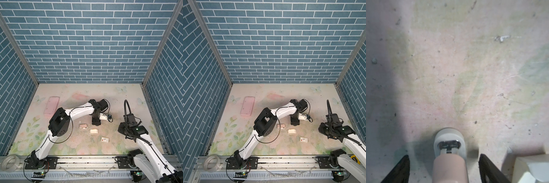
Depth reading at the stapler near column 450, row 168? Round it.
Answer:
Roughly 0.07 meters from the viewpoint.
